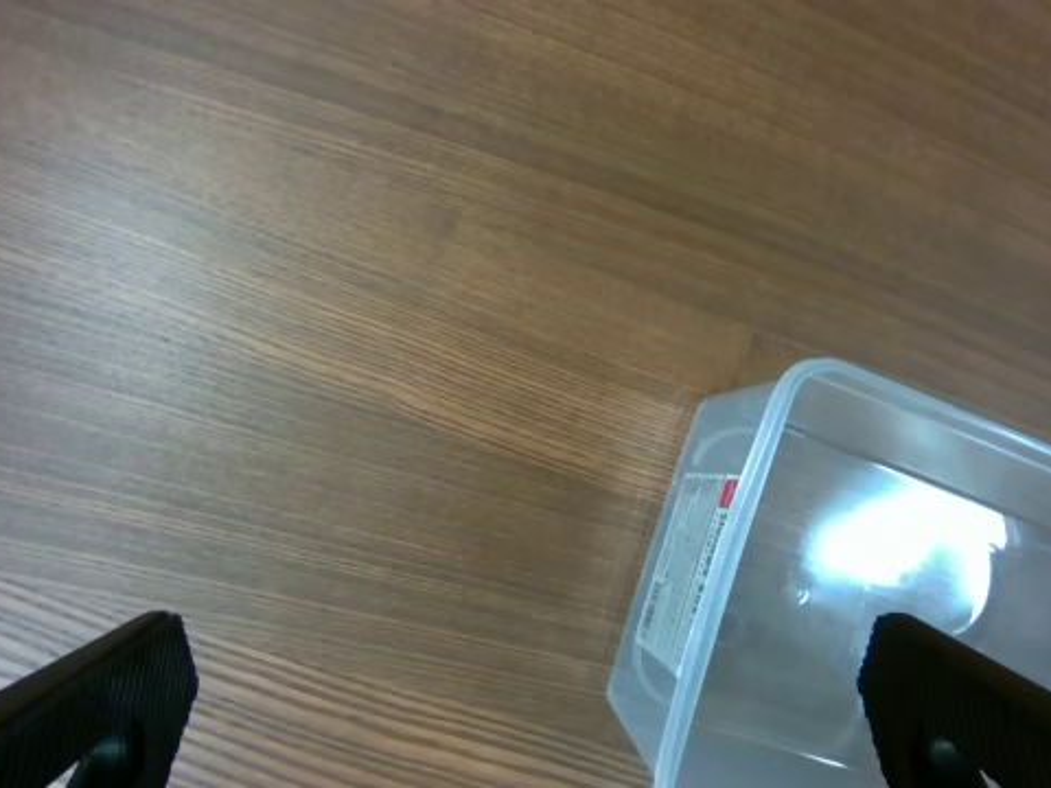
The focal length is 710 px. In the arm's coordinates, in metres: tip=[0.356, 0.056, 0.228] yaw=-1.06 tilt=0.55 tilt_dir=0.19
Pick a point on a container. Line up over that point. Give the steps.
Container: pixel (865, 504)
Where the gripper would land: (429, 499)
Gap right in the image ≈ 0.233 m
Gap up in the image ≈ -0.003 m
Image right, in the arm's axes = (cos(yaw), sin(yaw)) = (cos(-1.06), sin(-1.06)) = (0.489, -0.872)
Image up, in the arm's axes = (-sin(yaw), cos(yaw)) = (0.872, 0.489)
Move = gap right · image right + gap up · image up = 0.233 · (0.489, -0.872) + (-0.003) · (0.872, 0.489) = (0.111, -0.205) m
Goal = tip + move = (0.356, 0.056) + (0.111, -0.205) = (0.467, -0.149) m
Distance to move = √(0.111² + (-0.205)²) = 0.233 m
Already lined up (within 0.02 m)? 0.233 ≥ 0.02, so no
